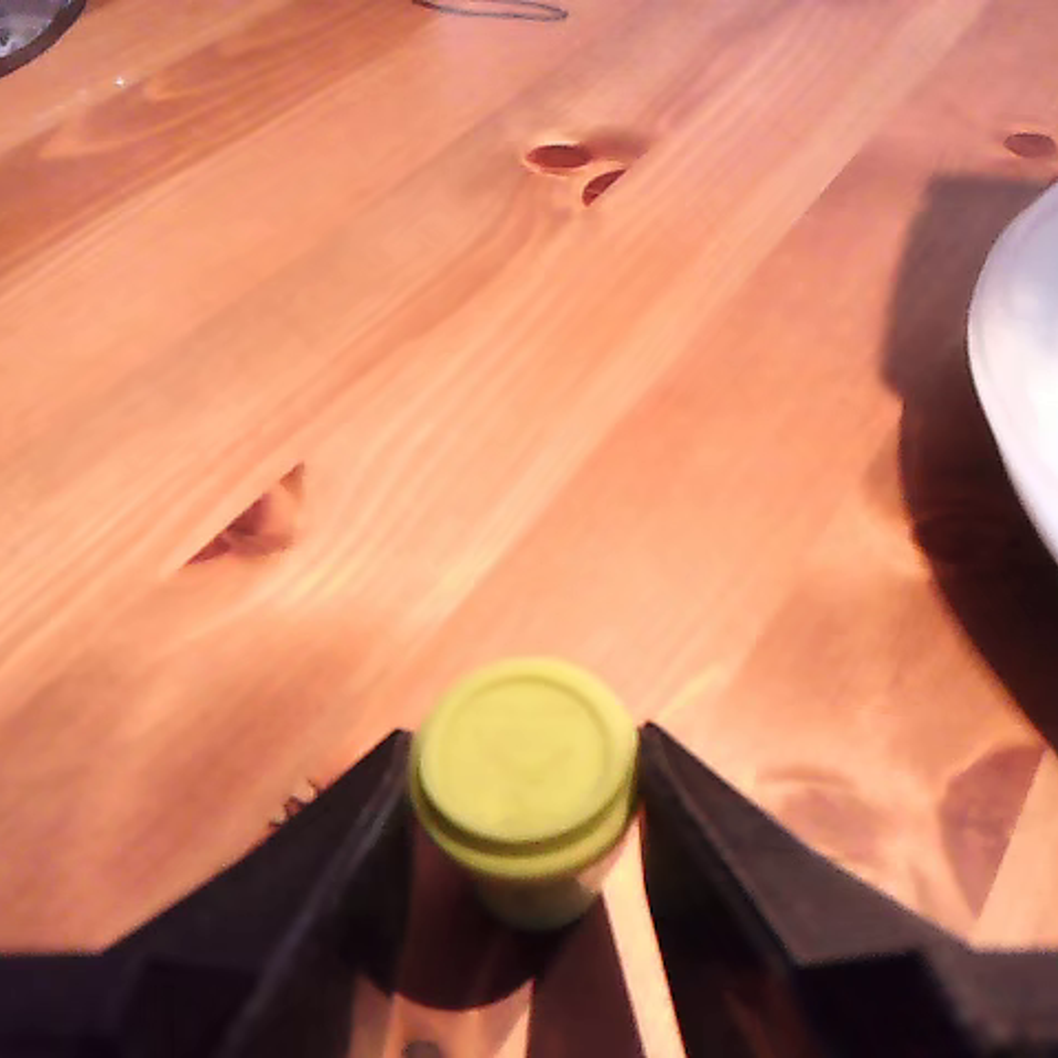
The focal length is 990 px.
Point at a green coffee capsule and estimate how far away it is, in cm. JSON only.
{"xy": [523, 776], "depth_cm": 12.2}
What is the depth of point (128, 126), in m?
0.286
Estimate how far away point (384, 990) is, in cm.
11.4
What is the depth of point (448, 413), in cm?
21.3
